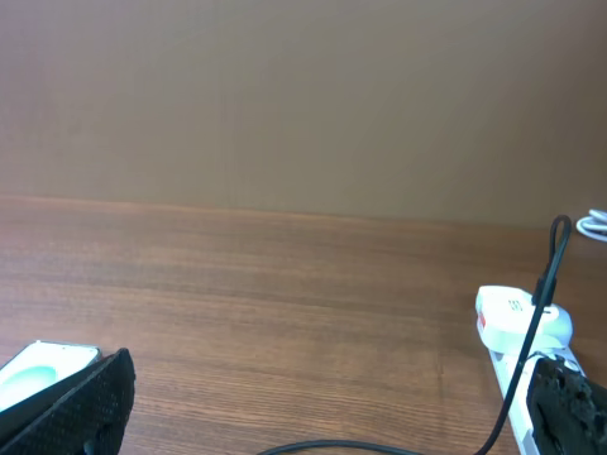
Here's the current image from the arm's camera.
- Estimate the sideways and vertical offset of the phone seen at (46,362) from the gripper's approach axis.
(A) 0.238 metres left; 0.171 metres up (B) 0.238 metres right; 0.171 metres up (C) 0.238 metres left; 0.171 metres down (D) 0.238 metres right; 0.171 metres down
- (C) 0.238 metres left; 0.171 metres down
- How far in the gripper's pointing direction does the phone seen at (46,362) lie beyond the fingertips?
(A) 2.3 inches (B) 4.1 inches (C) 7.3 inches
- (C) 7.3 inches
